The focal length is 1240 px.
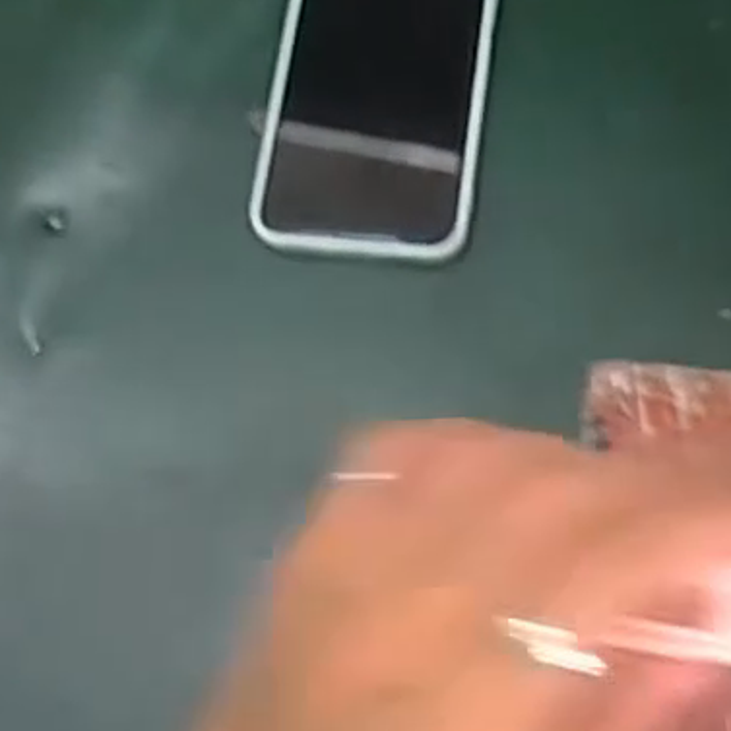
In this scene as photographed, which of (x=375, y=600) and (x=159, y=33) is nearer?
(x=375, y=600)

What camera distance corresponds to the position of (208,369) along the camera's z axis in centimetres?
41.7

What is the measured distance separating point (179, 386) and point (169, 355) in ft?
0.036

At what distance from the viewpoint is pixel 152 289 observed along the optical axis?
0.426m

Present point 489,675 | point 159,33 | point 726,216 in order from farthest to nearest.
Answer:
point 159,33 → point 726,216 → point 489,675

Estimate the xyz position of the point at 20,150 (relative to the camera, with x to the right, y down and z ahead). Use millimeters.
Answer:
(-127, -79, 460)

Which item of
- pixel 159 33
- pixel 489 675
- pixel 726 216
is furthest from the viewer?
pixel 159 33

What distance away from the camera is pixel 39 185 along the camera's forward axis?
0.451 m

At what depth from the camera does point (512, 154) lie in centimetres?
42.4

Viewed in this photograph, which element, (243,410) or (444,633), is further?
(243,410)

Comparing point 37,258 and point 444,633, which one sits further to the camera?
point 37,258

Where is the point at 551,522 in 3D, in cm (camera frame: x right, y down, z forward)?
(4.1, 3.4, 27.3)

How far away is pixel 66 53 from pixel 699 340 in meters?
0.258

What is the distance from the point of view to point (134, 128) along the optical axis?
1.475 ft

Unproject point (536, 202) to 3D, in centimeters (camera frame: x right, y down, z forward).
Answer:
(5.8, -5.6, 42.0)

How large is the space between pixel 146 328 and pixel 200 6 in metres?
0.126

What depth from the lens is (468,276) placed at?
41.6 centimetres

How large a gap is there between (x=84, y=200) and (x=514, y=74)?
159mm

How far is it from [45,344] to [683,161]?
0.225m

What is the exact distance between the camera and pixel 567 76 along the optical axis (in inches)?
17.00

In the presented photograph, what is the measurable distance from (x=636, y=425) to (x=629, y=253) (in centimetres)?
8.5

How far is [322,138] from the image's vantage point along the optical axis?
42.4cm

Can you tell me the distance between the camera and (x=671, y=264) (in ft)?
1.348
